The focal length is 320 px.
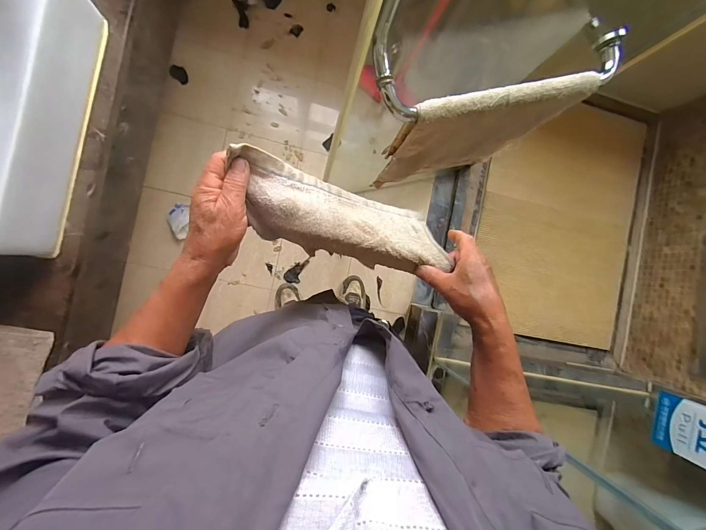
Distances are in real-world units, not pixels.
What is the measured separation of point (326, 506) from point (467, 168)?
1.502 m

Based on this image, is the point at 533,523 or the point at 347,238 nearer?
the point at 533,523

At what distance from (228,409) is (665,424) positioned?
660 mm

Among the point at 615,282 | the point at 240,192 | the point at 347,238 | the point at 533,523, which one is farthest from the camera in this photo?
the point at 615,282

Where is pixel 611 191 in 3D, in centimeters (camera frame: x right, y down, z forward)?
(119.0, -33.8, 149.5)

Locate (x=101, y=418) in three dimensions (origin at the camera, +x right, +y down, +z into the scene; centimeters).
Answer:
(-24.3, 14.8, 31.3)

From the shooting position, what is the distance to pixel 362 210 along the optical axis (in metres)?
0.492

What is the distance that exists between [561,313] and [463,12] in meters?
1.370

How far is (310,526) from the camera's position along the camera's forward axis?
15.8 cm

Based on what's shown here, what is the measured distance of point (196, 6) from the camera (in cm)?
138.5

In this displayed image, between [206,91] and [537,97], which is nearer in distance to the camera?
[537,97]

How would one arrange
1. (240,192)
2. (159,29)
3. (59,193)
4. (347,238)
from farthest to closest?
(159,29)
(59,193)
(347,238)
(240,192)

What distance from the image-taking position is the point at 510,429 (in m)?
0.391

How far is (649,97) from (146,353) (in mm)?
2164

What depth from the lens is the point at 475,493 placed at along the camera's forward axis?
0.193m

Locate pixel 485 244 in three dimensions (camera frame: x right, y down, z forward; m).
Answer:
(0.650, -0.103, 1.589)

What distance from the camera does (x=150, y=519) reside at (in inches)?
5.83

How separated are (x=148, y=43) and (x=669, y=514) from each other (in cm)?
258.1

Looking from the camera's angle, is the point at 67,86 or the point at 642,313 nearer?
the point at 67,86

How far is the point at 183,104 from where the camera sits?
139.1 cm

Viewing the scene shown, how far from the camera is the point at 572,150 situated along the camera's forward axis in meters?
1.442

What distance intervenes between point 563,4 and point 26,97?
1.660 meters

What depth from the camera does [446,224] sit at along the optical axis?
1.467m
